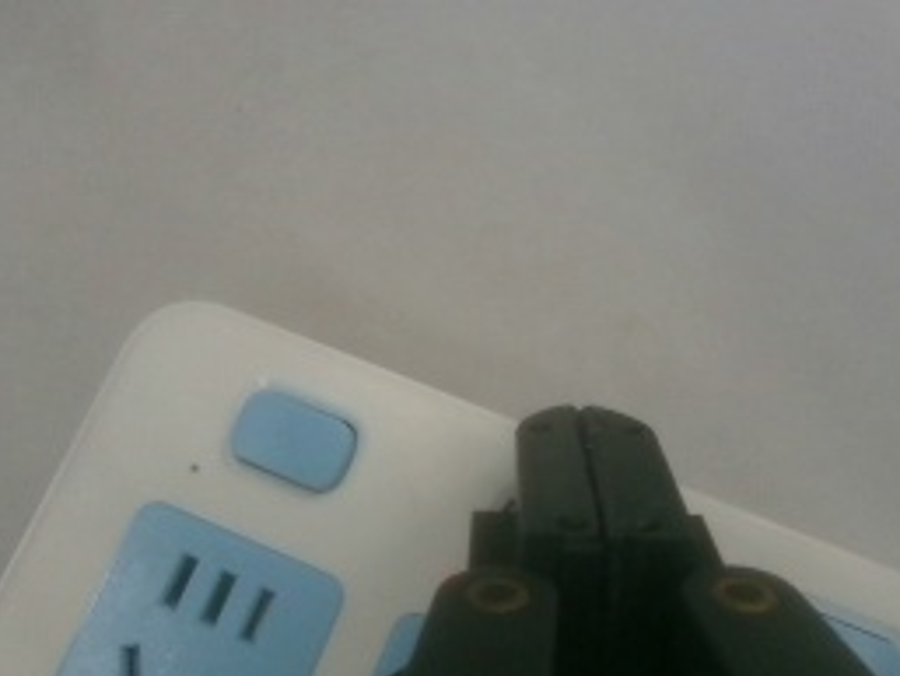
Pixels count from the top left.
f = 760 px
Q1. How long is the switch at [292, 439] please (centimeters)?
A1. 1.9

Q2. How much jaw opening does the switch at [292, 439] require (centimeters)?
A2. 1.2

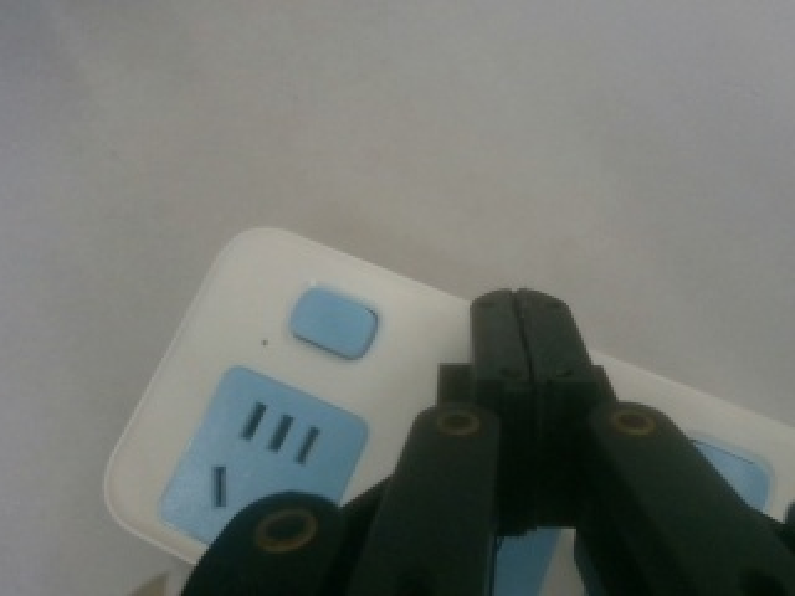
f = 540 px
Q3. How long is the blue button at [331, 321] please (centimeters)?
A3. 1.9

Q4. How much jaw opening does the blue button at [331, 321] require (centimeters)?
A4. 1.2

